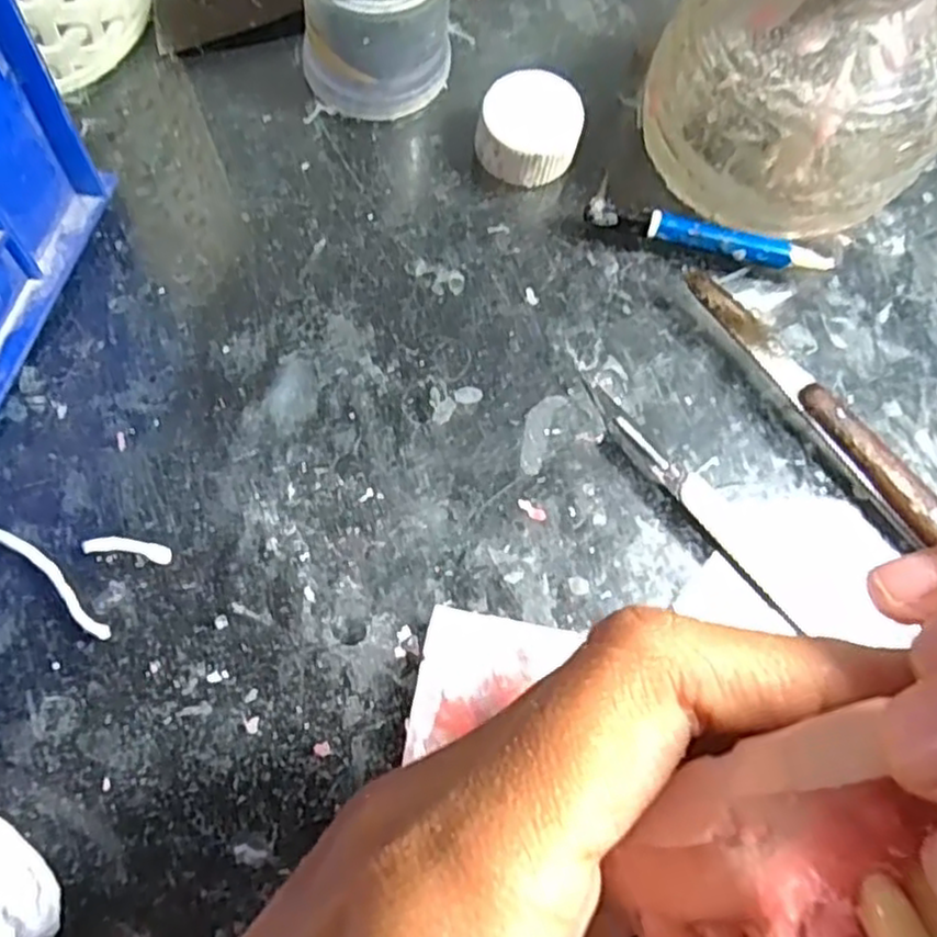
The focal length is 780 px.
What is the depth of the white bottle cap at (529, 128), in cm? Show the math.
Opposite edges: (529, 68), (529, 189)
Physical size ≈ 3.5 cm
Size in the image = 189 - 68 = 121 px
Distance = focal length · physical size / size in the image = 780 · 3.5 / 121 = 22.6 cm
